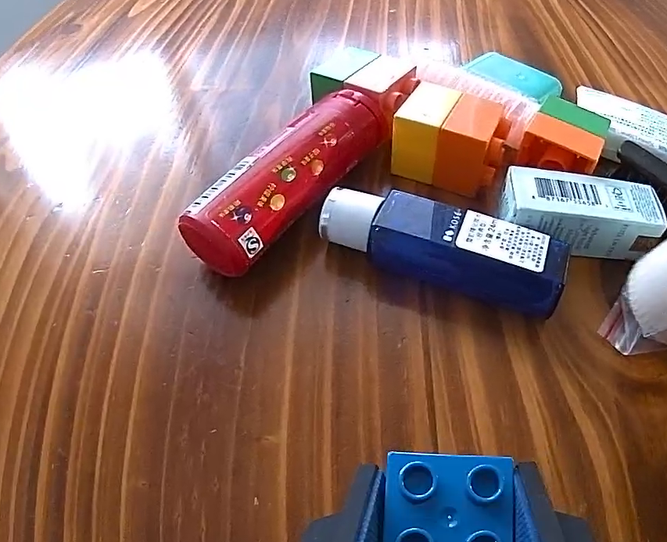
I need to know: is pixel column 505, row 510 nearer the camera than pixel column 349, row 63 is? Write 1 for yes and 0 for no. 1
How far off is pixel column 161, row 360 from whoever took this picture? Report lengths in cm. around 15.9 cm
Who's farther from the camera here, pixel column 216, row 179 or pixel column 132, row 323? pixel column 216, row 179
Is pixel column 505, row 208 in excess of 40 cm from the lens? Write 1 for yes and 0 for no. 0
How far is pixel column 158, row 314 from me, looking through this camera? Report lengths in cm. around 17.1 cm
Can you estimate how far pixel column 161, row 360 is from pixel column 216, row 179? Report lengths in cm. around 8.8 cm
